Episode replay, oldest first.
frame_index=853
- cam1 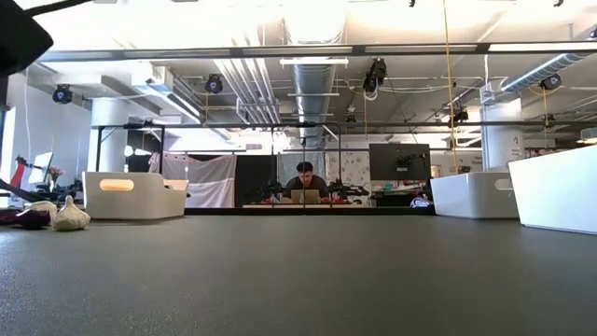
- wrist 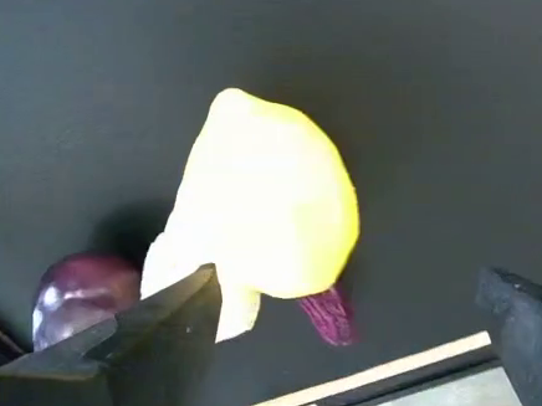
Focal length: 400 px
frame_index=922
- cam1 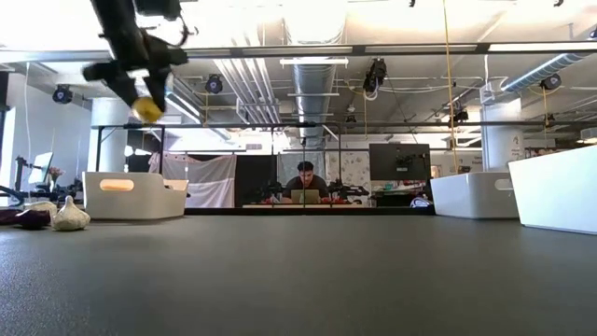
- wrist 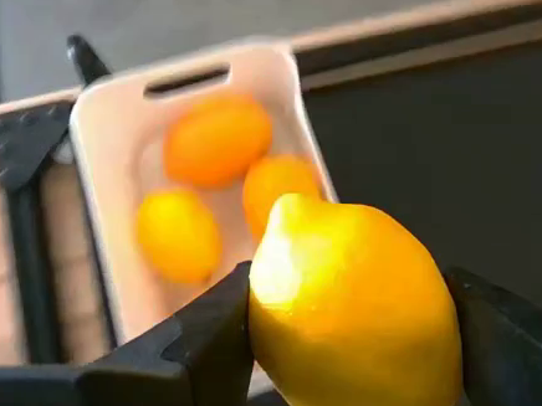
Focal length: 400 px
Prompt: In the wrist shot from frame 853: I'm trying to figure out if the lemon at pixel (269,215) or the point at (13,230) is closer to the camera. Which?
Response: lemon at pixel (269,215)

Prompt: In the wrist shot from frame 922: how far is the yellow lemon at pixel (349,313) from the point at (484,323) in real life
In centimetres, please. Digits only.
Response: 2.7

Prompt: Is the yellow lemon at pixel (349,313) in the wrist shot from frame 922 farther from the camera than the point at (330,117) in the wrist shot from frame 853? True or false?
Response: False

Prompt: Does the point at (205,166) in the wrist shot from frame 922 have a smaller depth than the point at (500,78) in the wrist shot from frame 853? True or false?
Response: False

